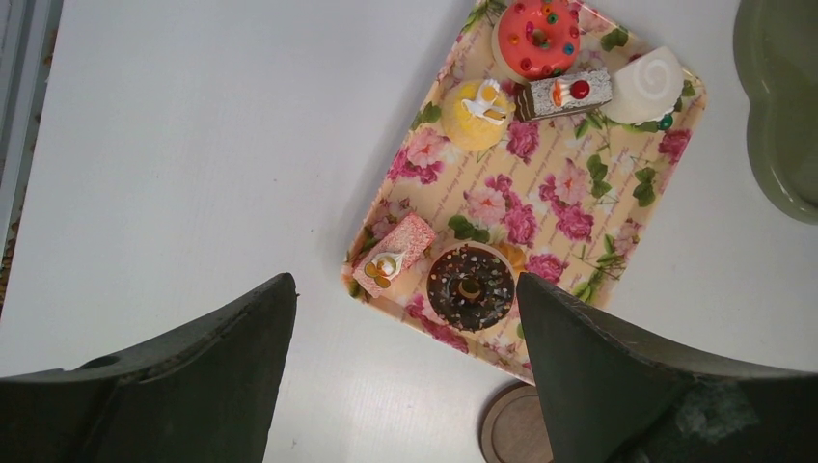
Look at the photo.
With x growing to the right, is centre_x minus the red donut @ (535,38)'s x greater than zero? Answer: no
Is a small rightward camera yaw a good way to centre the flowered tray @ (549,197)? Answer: yes
